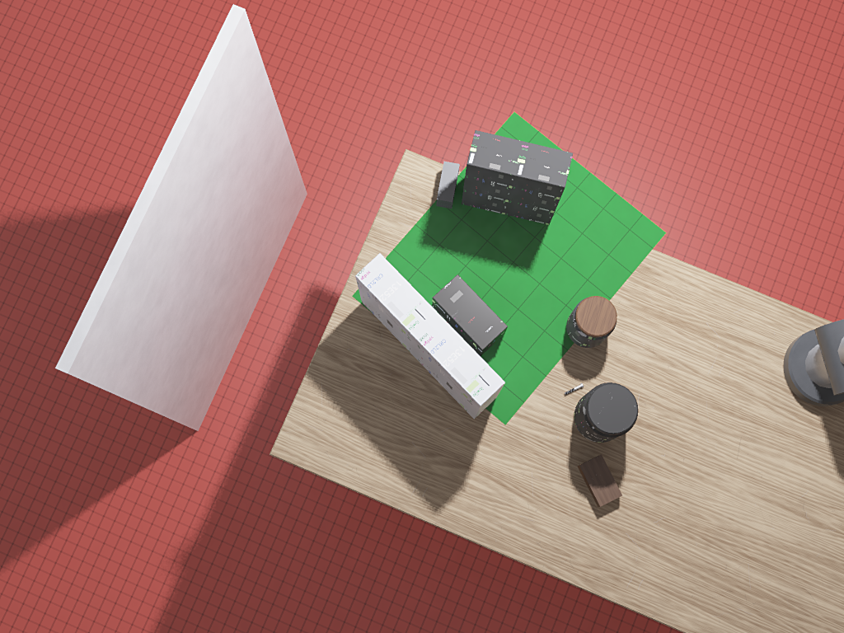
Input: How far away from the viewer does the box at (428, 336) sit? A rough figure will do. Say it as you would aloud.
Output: six feet
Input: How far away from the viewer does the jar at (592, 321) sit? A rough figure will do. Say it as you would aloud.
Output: six feet
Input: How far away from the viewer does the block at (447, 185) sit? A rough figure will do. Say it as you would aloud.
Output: six feet
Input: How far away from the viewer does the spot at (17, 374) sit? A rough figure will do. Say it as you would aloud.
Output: nine feet
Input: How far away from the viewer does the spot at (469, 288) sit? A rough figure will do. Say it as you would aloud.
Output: six feet
